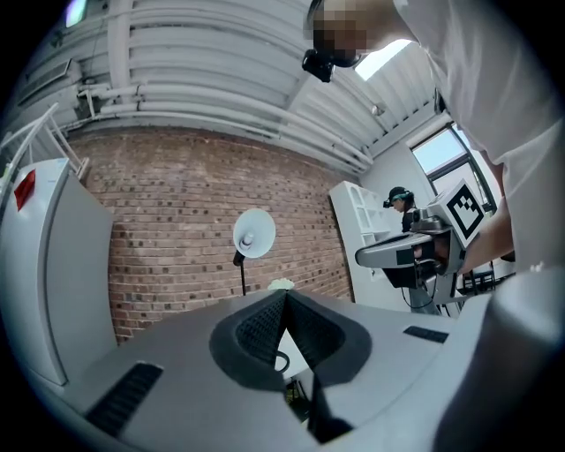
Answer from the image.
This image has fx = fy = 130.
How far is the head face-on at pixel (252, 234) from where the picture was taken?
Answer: Roughly 46 centimetres
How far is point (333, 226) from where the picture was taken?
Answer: Roughly 159 centimetres
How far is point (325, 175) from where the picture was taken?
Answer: Roughly 191 centimetres
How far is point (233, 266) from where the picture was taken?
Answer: Roughly 90 centimetres
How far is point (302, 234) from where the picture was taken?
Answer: Roughly 130 centimetres
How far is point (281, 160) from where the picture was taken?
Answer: Roughly 153 centimetres
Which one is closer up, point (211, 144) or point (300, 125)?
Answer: Point (211, 144)
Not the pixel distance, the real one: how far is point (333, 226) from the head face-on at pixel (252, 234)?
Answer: Roughly 134 centimetres
